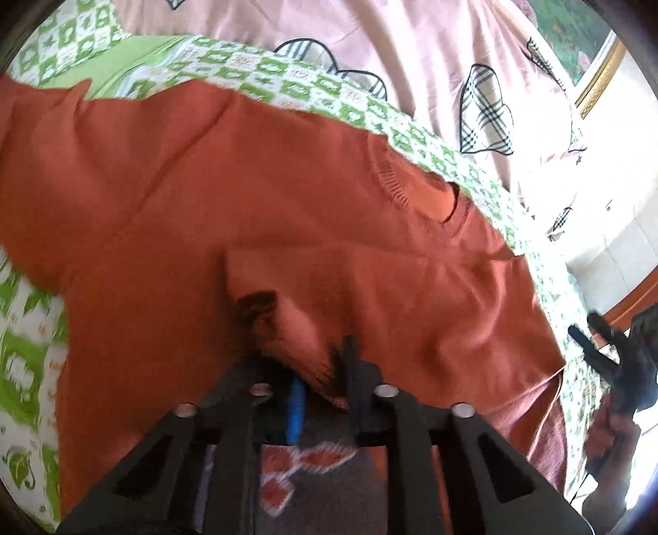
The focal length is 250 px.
**Question:** In this picture, how far from the camera is the spot at column 202, row 144, in cm? Leave out the unit.
**Answer:** 14.3

**Question:** Compare the depth of the spot at column 283, row 415 and the spot at column 276, row 212. Which is farther?
**Answer:** spot at column 276, row 212

**Question:** How far do you reckon the spot at column 283, row 372 is from the spot at column 340, row 477, in cm? Leave out the unit.
**Answer:** 6.1

**Question:** Need depth of the spot at column 219, row 339 from the camera. [cm] Leave out the unit.
**Answer:** 10.3

**Question:** Q: distance between the spot at column 219, row 339 and the spot at column 276, row 212, in cm? Leave out the unit.
**Answer:** 8.3

